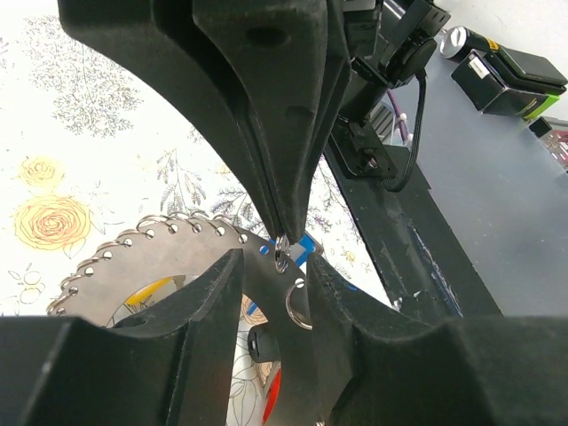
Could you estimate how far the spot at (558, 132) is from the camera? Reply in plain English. Roughly 63.3 centimeters.
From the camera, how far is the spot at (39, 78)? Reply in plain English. It's about 27.3 centimeters away.
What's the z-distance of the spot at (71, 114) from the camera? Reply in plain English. I'd estimate 26.6 centimeters.
